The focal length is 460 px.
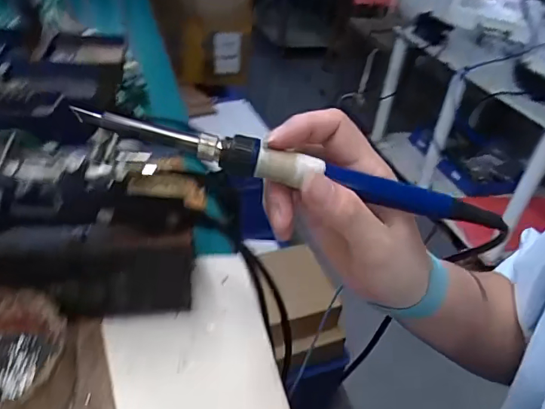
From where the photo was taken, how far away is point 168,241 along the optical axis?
0.281 m

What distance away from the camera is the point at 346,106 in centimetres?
204.3

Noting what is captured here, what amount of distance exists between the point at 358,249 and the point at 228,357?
0.133 metres

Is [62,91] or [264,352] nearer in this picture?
[264,352]

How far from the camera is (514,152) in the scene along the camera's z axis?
1745mm

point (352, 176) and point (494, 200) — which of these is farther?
point (494, 200)

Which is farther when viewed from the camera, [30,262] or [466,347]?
[466,347]

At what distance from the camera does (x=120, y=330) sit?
298mm

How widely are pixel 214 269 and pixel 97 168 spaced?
0.384 feet

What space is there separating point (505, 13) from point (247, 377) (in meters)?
1.479

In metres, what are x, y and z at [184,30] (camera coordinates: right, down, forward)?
(-0.261, -0.515, 1.388)

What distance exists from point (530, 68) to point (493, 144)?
51.6 cm

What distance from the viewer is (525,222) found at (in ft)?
4.128

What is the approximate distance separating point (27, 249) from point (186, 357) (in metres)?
0.115

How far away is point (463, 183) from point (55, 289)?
1.651 metres

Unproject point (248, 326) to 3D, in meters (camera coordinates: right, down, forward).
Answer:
(-0.016, 0.085, 0.318)

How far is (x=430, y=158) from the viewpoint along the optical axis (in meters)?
1.640

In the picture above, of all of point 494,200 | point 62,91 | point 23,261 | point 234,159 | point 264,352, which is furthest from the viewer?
point 494,200

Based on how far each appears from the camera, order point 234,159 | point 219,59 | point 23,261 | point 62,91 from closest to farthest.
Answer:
point 234,159, point 23,261, point 62,91, point 219,59

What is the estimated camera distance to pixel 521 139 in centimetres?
174.0

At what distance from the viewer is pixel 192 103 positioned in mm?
1435

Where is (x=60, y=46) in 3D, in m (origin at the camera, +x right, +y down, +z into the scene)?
(-0.190, -0.141, 0.422)

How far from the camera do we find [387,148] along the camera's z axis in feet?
6.307
